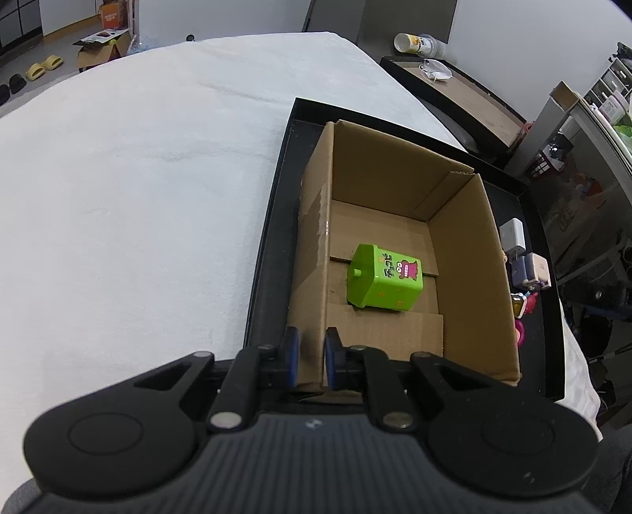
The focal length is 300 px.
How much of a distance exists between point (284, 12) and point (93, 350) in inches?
65.40

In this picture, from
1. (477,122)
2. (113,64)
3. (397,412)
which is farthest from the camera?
(477,122)

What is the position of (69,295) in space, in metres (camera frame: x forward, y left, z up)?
(0.192, 0.214, -0.027)

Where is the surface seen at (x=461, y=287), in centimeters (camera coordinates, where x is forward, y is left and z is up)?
(23.7, -13.3, -2.1)

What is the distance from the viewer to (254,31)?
1147 mm

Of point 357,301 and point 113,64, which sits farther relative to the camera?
point 113,64

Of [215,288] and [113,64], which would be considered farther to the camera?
[113,64]

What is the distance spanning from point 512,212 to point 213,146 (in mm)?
437

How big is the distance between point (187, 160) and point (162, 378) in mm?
268

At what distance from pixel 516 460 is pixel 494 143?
0.596 metres

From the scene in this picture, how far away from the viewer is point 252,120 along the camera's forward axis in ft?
1.089

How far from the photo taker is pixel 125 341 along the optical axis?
194 mm

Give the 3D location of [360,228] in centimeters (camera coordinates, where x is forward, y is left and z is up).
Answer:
(27.4, -4.5, 3.3)

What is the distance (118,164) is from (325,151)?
0.767ft

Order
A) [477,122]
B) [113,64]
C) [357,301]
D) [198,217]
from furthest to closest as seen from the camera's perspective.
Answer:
[477,122] > [113,64] > [198,217] > [357,301]

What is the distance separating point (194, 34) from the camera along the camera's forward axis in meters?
1.009

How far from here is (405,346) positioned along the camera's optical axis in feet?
0.767

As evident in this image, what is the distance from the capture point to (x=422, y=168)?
0.234 metres

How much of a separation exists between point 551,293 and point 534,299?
67 millimetres

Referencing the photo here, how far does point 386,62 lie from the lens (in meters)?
0.516

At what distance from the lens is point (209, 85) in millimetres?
349

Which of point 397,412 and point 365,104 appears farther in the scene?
point 365,104

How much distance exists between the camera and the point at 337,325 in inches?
8.88
